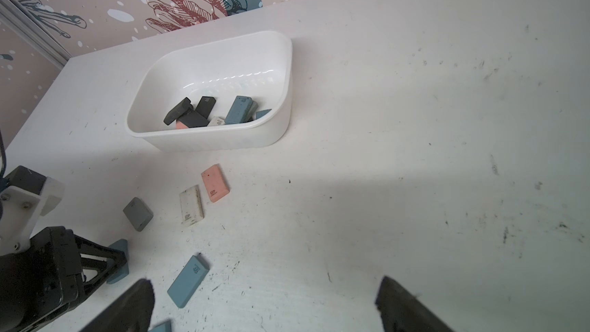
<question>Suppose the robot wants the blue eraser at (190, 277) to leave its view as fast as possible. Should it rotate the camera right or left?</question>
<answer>right</answer>
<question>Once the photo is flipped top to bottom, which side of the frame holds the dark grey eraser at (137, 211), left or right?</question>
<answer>left</answer>
